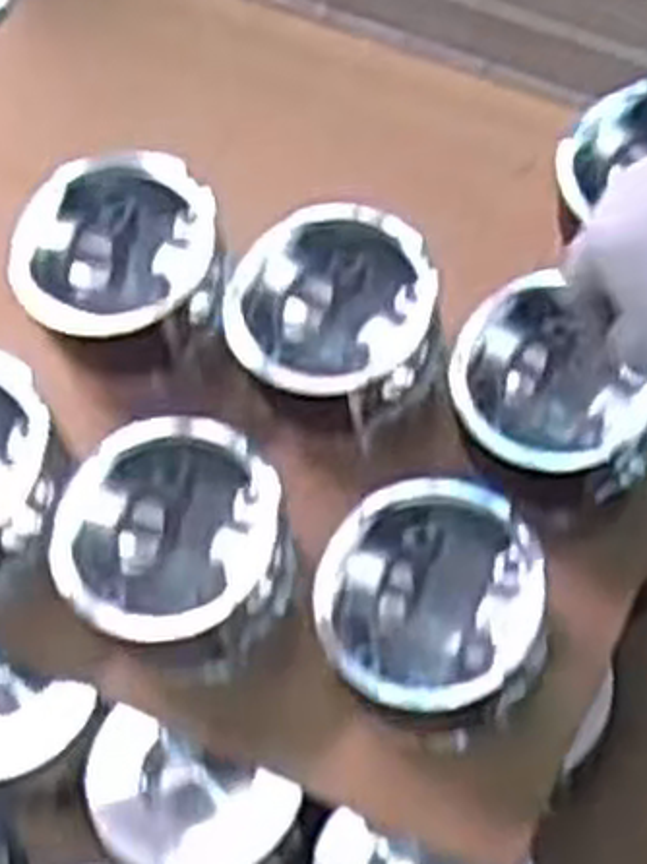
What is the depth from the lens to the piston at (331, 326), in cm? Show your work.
Opposite edges: (361, 203), (361, 447)
Physical size across the line of sight ≈ 13.7 cm
Size in pixels = 447 - 203 = 244 px
Focal length ≈ 1420 px
Distance from the camera = focal length × physical size / size in pixels = 1420 × 13.7 / 244 = 79.7 cm
